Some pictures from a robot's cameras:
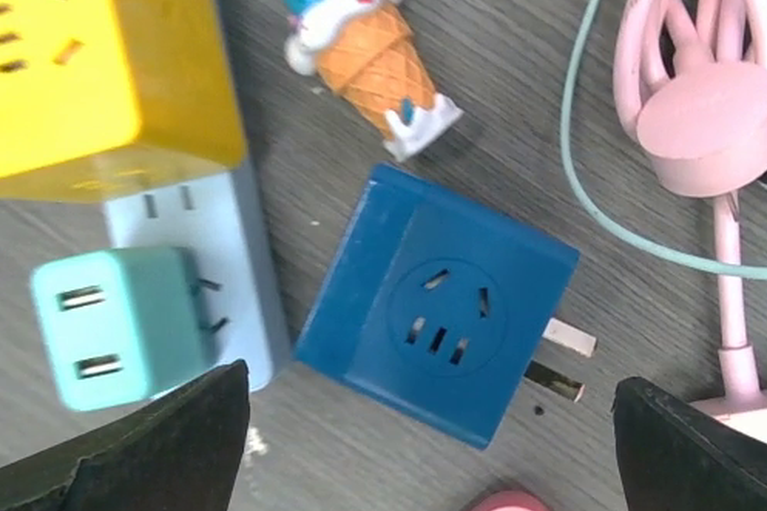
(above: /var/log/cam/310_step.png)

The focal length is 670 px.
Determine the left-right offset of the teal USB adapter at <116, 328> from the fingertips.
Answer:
left 8.0 centimetres
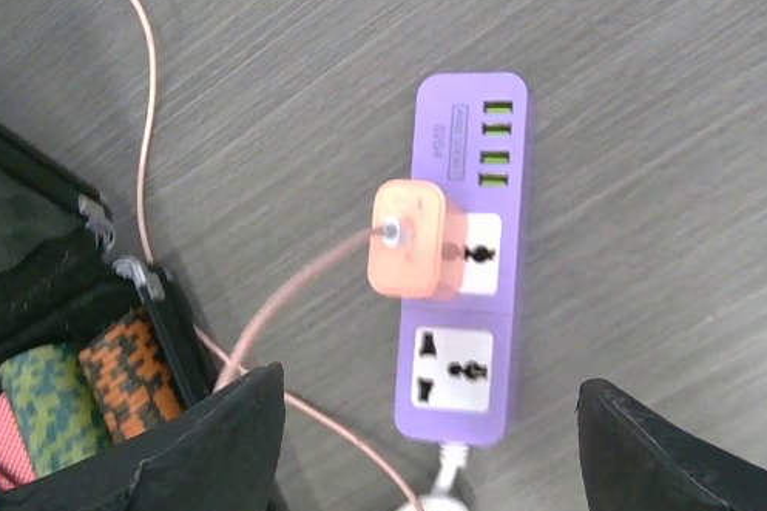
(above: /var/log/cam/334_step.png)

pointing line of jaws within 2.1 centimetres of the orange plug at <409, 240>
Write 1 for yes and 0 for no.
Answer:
0
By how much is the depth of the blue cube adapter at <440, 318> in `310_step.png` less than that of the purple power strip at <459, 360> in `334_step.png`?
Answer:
10.9 centimetres
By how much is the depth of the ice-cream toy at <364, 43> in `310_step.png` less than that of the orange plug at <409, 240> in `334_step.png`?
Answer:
5.1 centimetres
